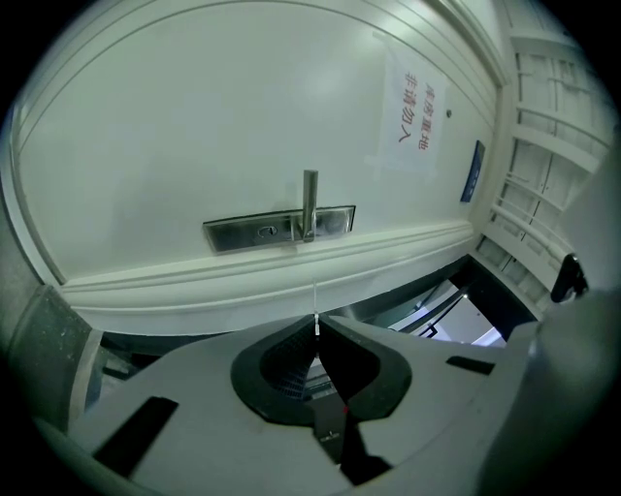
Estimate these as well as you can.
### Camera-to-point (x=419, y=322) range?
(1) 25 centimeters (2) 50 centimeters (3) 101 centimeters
2

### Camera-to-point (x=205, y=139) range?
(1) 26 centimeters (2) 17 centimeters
2

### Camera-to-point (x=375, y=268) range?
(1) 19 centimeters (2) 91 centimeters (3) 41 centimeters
3

